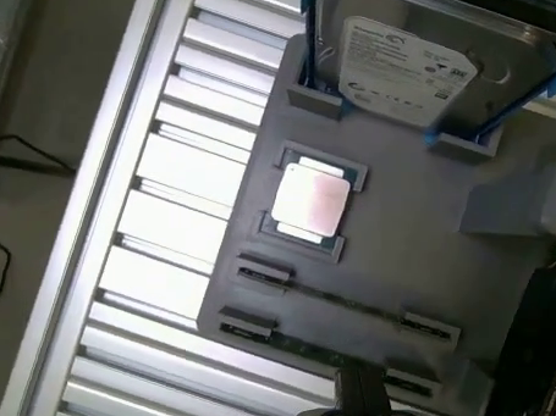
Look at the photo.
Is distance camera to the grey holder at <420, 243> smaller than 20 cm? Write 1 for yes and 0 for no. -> 0
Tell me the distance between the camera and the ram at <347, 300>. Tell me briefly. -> 30.7 cm.
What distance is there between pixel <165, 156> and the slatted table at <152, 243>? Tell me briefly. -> Just about 5.9 cm.
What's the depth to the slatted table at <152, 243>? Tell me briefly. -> Estimated at 33.2 cm.
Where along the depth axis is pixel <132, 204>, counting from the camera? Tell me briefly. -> 33.2 cm or so.
